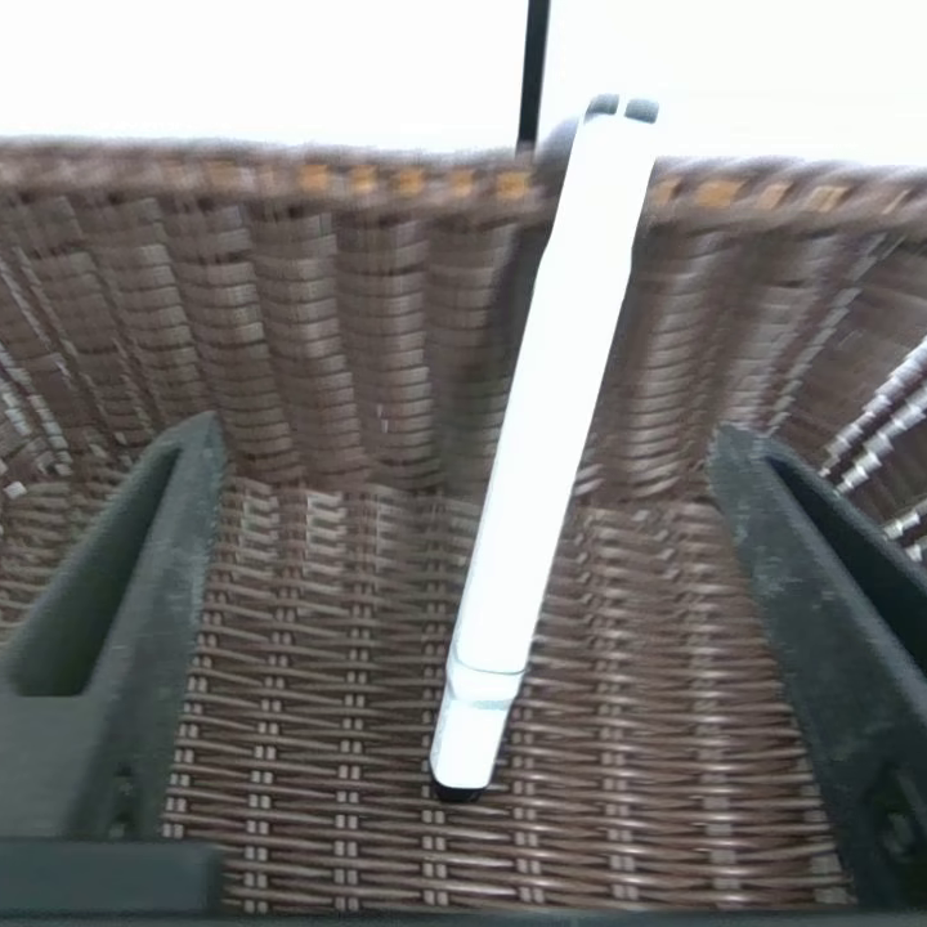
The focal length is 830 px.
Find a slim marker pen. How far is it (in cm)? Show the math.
Location: (536, 439)
Opposite edges: (460, 800), (623, 100)
Size in the image = √((623 − 460)² + (800 − 100)²) = 719 px
Actual size ≈ 15.5 cm
Depth = focal length × actual size / size in the image = 830 × 15.5 / 719 = 17.9 cm
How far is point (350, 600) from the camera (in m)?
0.230
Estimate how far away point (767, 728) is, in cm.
20.5
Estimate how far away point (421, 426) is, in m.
0.226
